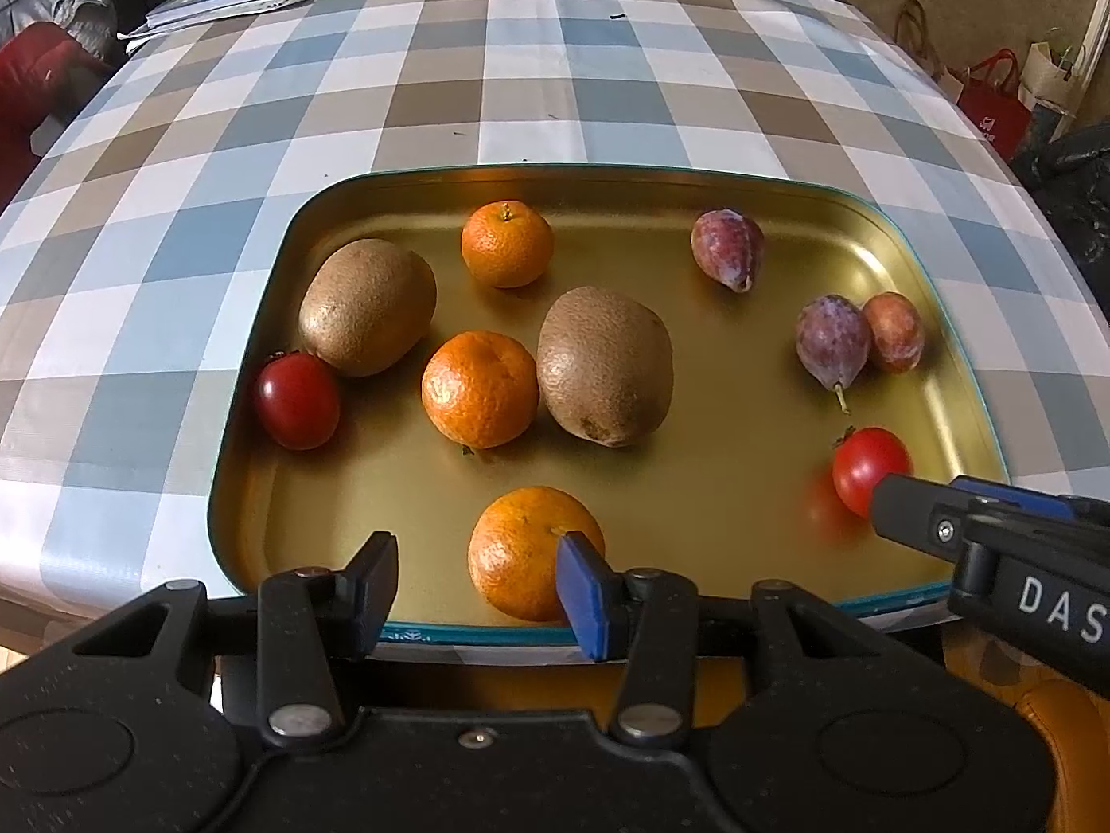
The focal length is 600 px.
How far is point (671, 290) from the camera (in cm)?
26.4
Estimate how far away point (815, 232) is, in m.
0.276
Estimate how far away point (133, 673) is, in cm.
6.2
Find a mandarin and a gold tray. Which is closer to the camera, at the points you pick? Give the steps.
Mandarin: at (526, 549), depth ≈ 17.2 cm
Gold tray: at (945, 339), depth ≈ 20.8 cm
Comparison: 17.2 < 20.8
Closer: mandarin
